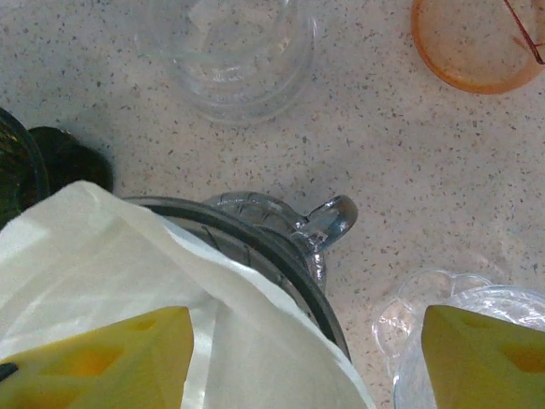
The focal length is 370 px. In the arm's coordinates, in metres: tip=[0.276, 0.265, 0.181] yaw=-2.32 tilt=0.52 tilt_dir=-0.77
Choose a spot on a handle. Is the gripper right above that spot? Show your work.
Handle: at (333, 217)
Going straight down, the gripper lands at: (306, 322)
Gap right in the image: about 0.016 m
Gap up in the image: about 0.026 m
Image right, in the arm's axes = (cos(yaw), sin(yaw)) = (cos(-2.32), sin(-2.32)) = (-0.681, -0.732)
Image up, in the arm's axes = (-sin(yaw), cos(yaw)) = (0.732, -0.681)
Move = gap right * image right + gap up * image up = 0.016 * (-0.681, -0.732) + 0.026 * (0.732, -0.681) = (0.008, -0.029) m
Target = tip + move = (0.276, 0.265) + (0.008, -0.029) = (0.284, 0.236) m
Distance to move = sqrt(0.008^2 + (-0.029)^2) = 0.030 m
Lined up (within 0.02 m)? 0.030 >= 0.02, so no
